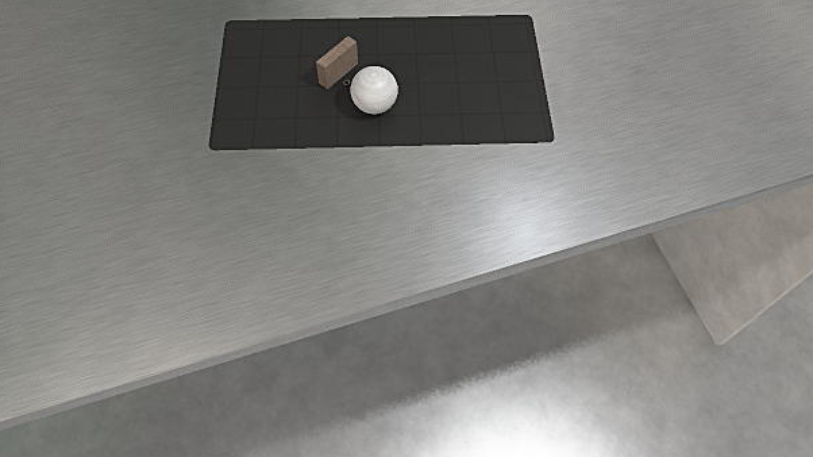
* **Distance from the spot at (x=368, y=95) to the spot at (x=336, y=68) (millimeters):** 90 mm
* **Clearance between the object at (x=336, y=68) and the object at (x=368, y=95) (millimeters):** 39 mm
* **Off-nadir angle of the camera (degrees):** 29 degrees
